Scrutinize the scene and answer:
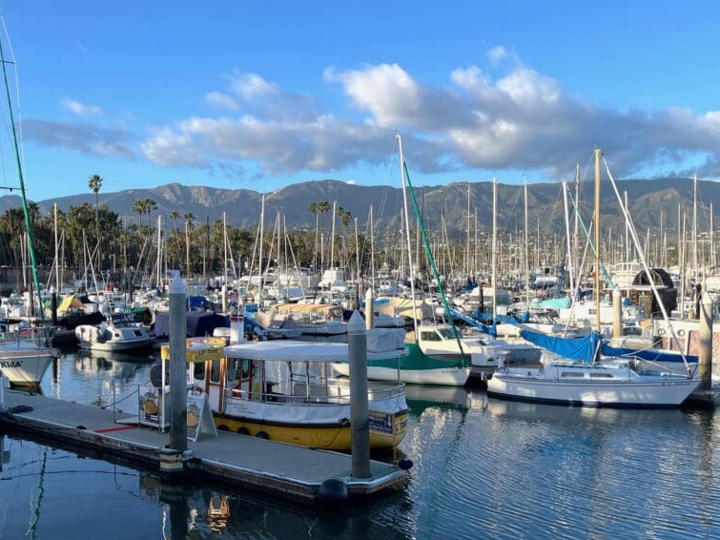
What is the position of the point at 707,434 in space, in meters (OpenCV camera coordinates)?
(11.64, 5.54, 23.53)

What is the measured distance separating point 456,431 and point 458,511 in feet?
28.3

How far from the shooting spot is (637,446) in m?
21.9

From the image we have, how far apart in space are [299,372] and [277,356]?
7.99 ft

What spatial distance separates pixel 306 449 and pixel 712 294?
5597 cm

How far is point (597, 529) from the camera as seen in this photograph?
1450cm

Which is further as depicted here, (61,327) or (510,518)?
(61,327)

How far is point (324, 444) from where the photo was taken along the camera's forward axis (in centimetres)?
1862

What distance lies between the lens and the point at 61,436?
2071 cm

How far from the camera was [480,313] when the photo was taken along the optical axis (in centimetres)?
5696

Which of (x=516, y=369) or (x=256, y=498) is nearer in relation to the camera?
(x=256, y=498)

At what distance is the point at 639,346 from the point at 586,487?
23.1m

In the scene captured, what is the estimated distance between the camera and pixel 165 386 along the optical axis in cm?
1947

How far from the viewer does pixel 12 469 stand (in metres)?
18.6

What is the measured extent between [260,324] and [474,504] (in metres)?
36.0

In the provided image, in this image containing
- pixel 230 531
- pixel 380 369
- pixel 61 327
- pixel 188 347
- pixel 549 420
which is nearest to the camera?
pixel 230 531

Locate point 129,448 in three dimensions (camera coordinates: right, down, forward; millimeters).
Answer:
(-6343, 4919, 18595)

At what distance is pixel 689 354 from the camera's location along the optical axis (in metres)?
34.7

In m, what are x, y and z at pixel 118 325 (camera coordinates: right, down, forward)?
(-16.94, 3.93, 47.62)

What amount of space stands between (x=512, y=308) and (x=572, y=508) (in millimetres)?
44573

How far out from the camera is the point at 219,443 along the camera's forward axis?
60.2 ft

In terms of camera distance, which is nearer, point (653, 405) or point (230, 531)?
point (230, 531)

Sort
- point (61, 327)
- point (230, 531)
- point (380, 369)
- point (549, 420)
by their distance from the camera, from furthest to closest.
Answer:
1. point (61, 327)
2. point (380, 369)
3. point (549, 420)
4. point (230, 531)
